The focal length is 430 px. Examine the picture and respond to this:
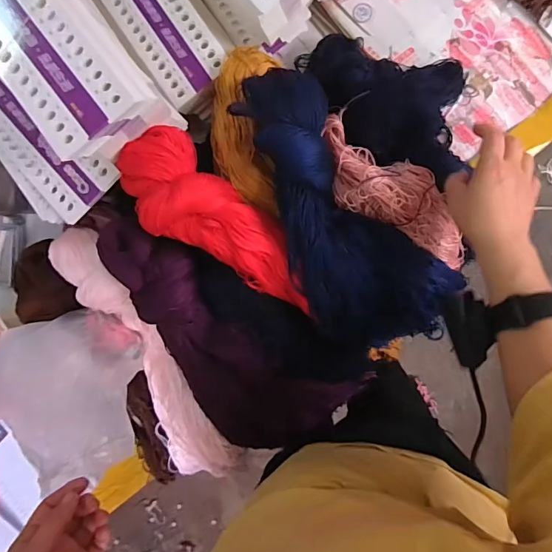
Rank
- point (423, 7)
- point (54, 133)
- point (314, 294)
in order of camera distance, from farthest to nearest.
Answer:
point (423, 7)
point (314, 294)
point (54, 133)

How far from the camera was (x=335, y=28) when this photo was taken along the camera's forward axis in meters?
0.521

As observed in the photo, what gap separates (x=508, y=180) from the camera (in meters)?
0.387

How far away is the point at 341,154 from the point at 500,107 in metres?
0.232

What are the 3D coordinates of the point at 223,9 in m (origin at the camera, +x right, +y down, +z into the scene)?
(-0.066, -0.334, 0.516)

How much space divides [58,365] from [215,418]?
0.610 ft

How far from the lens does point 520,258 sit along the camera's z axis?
37.1 centimetres

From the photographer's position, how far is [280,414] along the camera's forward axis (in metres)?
0.546

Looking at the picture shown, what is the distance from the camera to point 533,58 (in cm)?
49.1

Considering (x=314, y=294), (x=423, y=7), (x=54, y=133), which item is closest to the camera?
(x=54, y=133)

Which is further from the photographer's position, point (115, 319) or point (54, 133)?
point (115, 319)

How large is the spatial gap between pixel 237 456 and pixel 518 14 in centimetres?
66.8

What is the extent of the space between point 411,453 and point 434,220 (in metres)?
0.259

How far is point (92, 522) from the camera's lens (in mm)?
438

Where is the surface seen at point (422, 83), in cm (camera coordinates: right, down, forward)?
(15.8, -20.7, 43.8)

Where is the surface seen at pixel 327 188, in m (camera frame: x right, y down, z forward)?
(0.057, -0.097, 0.464)

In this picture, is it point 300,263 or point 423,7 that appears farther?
point 423,7

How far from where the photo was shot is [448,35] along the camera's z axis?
50.4cm

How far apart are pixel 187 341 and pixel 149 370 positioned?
91mm

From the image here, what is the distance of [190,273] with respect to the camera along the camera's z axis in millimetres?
491

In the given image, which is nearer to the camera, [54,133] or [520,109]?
[54,133]

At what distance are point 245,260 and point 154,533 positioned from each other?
1311 millimetres

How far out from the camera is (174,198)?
43.0cm
